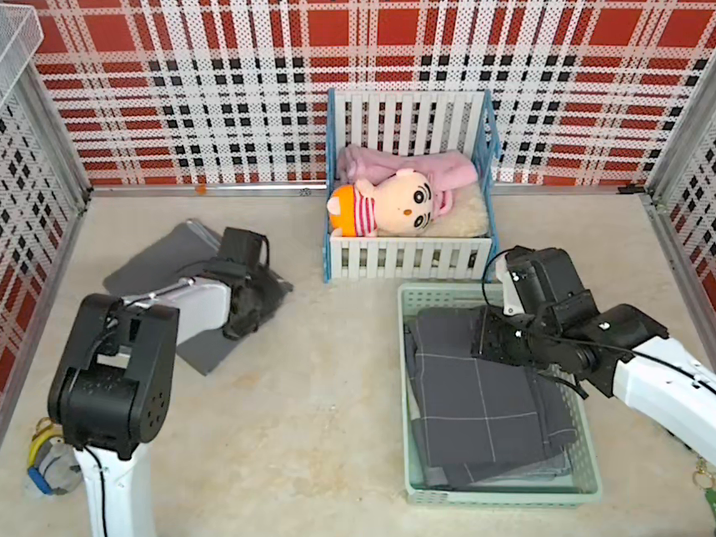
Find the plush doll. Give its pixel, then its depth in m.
(405, 202), 1.016 m
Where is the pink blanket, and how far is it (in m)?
(355, 164), 1.077 m
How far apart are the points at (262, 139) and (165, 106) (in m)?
0.192
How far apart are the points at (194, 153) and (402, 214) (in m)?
0.484
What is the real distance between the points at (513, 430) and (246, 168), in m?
0.741
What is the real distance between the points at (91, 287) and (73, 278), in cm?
5.0
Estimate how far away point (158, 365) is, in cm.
55.4
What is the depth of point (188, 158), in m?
1.243
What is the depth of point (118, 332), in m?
0.601
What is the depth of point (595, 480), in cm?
79.0
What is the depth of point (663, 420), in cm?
53.5
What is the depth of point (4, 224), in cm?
102.0
